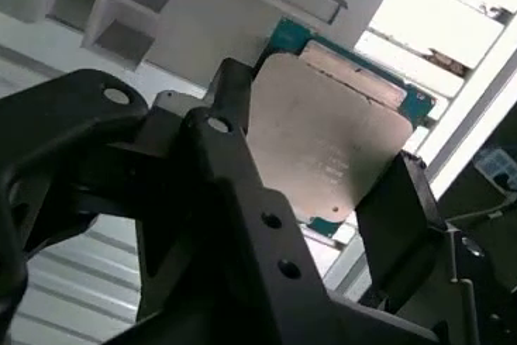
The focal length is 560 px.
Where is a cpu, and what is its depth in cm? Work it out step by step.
Location: (337, 135)
Endpoints: (254, 77), (380, 175)
Size in pixels = √((380 - 254)² + (175 - 77)²) = 160 px
Actual size ≈ 4.4 cm
Distance from the camera = focal length × actual size / size in pixels = 560 × 4.4 / 160 = 15.4 cm
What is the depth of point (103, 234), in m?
0.430
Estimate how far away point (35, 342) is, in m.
0.503
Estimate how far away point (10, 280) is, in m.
0.063
